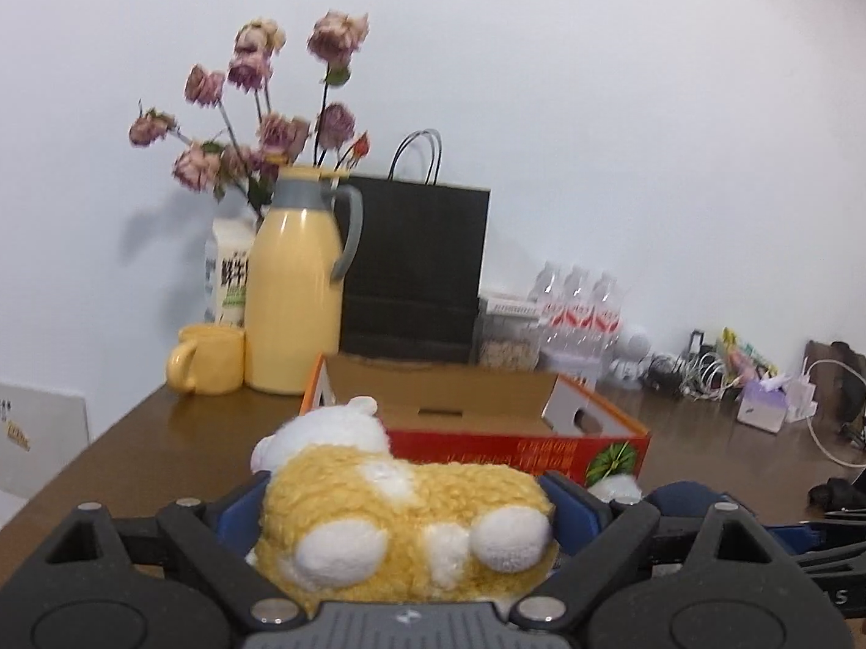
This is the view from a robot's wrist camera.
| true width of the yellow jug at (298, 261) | 13.3 cm |
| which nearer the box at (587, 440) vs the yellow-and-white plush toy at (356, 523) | the yellow-and-white plush toy |
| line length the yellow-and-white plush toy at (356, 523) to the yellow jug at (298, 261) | 51.8 cm |
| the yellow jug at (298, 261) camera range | 57.7 cm |
